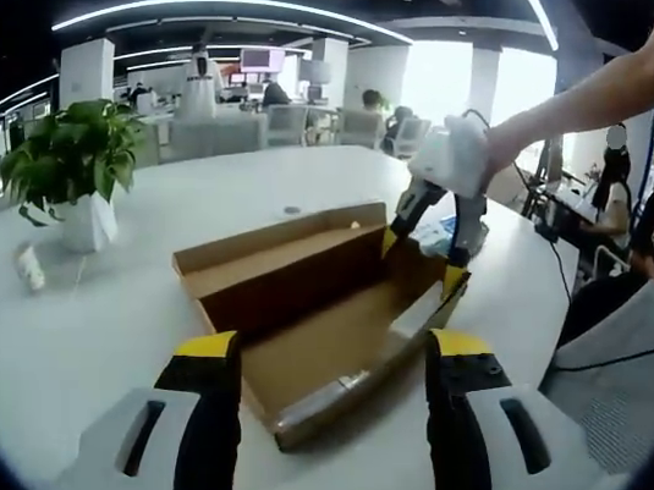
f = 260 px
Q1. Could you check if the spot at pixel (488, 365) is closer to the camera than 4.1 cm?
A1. no

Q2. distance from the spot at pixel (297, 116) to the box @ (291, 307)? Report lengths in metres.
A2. 2.630 m

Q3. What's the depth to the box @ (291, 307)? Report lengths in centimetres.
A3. 32.2 cm

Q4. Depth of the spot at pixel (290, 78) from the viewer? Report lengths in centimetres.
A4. 379.2 cm

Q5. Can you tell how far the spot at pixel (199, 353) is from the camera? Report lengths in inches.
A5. 3.3 in

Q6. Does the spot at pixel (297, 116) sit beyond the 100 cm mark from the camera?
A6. yes

